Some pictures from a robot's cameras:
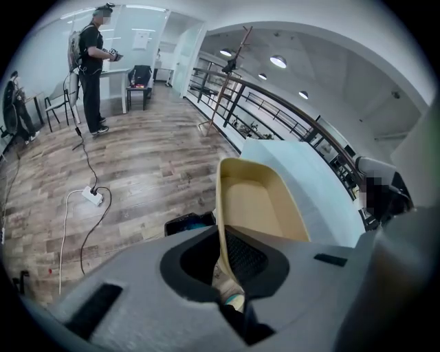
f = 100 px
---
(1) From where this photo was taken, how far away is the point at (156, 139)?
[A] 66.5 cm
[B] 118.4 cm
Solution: B
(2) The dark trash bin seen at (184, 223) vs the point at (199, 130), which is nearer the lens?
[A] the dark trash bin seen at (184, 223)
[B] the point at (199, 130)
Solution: A
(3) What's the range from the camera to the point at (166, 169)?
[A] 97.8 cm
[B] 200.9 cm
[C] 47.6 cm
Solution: A
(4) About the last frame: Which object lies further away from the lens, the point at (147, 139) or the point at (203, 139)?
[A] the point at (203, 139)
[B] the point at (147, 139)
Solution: A
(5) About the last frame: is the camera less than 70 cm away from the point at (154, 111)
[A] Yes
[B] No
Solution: B
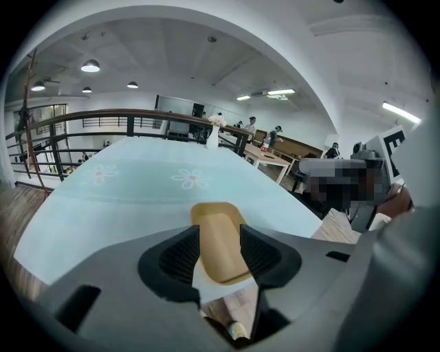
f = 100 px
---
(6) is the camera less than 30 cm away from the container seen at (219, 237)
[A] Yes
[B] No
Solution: A
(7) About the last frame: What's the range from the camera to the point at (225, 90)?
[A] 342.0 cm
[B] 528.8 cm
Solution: B
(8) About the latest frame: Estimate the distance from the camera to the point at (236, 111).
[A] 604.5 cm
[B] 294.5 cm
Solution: A
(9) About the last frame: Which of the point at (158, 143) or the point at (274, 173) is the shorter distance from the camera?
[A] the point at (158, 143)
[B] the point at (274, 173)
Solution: A
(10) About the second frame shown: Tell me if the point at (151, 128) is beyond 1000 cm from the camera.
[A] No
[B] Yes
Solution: A
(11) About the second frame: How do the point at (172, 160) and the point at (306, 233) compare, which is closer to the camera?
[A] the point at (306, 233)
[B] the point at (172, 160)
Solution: A
